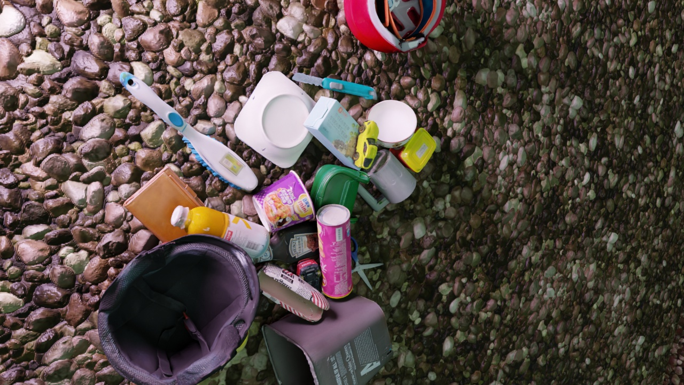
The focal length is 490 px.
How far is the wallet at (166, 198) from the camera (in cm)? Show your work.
Endpoints: (139, 188), (187, 234)
Real span ≈ 12.3 cm
Span in pixels = √((187 - 139)² + (234 - 188)²) = 66 px
Distance from the camera = focal length × real span / span in pixels = 490 × 12.3 / 66 = 91.3 cm
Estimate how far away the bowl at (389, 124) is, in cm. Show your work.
Endpoints: (366, 119), (417, 119)
Real span ≈ 11.6 cm
Span in pixels = 417 - 366 = 51 px
Distance from the camera = focal length × real span / span in pixels = 490 × 11.6 / 51 = 111.5 cm
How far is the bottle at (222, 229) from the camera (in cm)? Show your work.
Endpoints: (174, 210), (269, 246)
Real span ≈ 19.2 cm
Span in pixels = √((269 - 174)² + (246 - 210)²) = 102 px
Distance from the camera = focal length × real span / span in pixels = 490 × 19.2 / 102 = 92.2 cm
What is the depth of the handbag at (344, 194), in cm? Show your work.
Endpoints: (320, 167), (368, 183)
Real span ≈ 10.9 cm
Span in pixels = √((368 - 320)² + (183 - 167)²) = 51 px
Distance from the camera = focal length × real span / span in pixels = 490 × 10.9 / 51 = 104.7 cm
